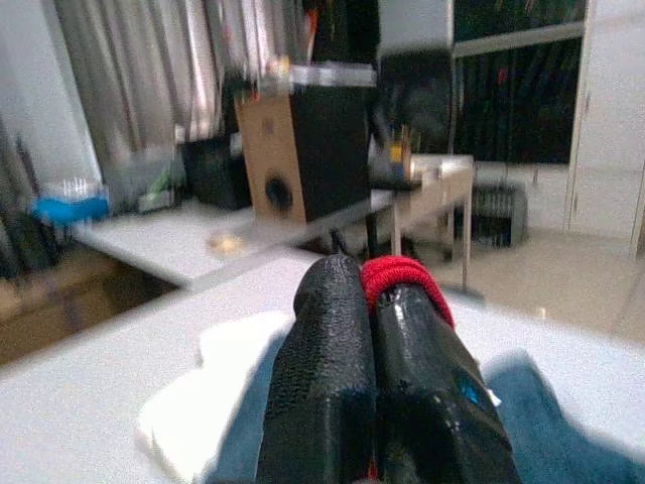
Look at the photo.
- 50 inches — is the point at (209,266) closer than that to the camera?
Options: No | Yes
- Yes
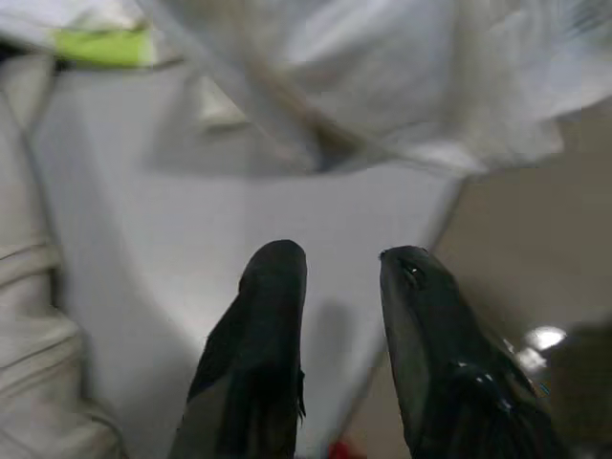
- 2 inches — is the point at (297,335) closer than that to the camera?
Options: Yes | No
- No
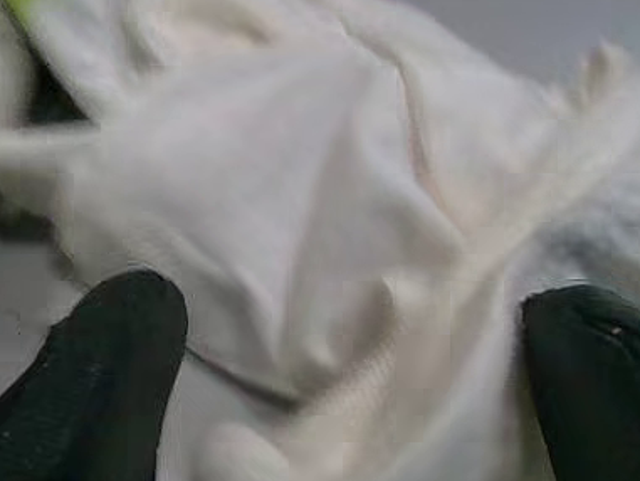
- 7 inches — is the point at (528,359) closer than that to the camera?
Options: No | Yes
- Yes
